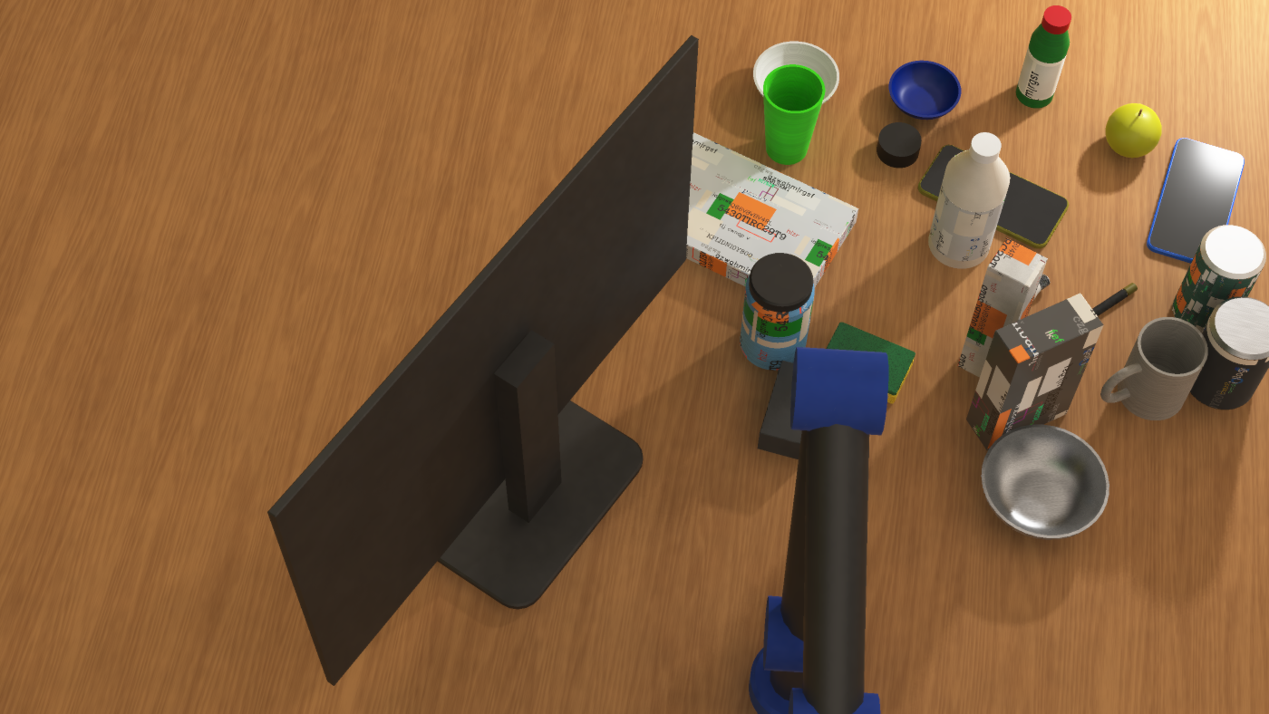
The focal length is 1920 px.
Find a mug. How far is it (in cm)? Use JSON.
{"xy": [1154, 385], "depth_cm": 192.5}
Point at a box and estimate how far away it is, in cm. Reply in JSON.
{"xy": [1002, 300], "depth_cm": 187.5}
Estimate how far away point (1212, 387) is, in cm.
195.4
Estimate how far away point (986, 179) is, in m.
1.953
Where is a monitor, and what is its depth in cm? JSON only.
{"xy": [491, 399], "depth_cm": 170.9}
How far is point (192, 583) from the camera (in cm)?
187.7
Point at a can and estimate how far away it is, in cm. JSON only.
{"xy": [1219, 273], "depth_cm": 193.0}
